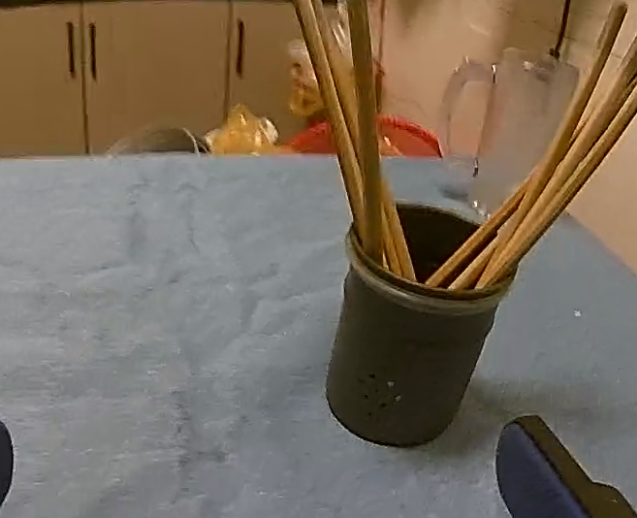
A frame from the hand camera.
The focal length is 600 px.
- dark grey utensil holder position in the image: (413, 336)
